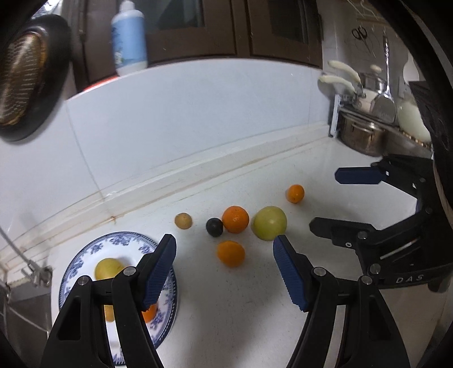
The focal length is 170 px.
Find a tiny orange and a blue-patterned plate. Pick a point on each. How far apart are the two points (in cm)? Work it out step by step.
Tiny orange: pixel (295, 193), depth ≈ 28.3 cm
Blue-patterned plate: pixel (85, 255), depth ≈ 21.5 cm
Gap across the image ≈ 38.0 cm
Depth gap = 28.3 − 21.5 = 6.8 cm
Total distance = √(gap across the image² + depth gap²) = √(38.0² + 6.8²) = 38.6 cm
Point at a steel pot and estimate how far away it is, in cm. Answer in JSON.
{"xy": [360, 136], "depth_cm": 40.9}
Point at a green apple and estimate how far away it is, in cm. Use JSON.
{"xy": [269, 223], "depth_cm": 22.2}
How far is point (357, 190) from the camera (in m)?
0.31
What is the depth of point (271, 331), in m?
0.14
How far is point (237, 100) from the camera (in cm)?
32.5
